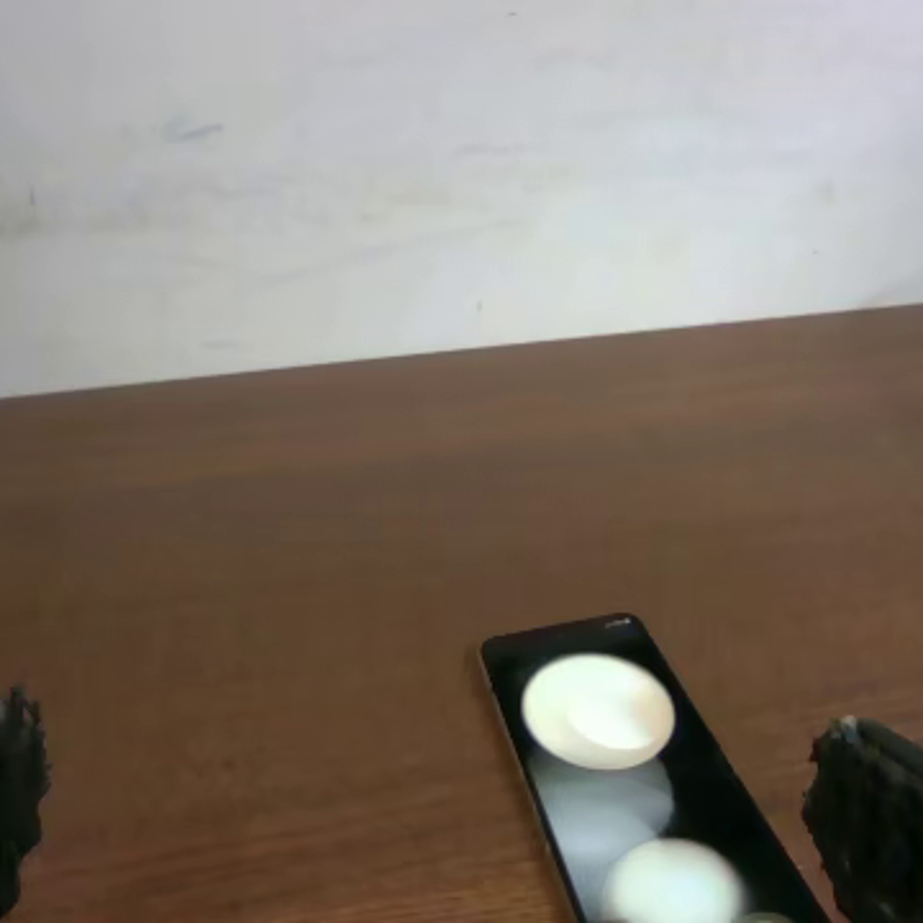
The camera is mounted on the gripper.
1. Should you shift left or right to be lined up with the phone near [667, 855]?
right
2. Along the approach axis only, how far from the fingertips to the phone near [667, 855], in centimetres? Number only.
11
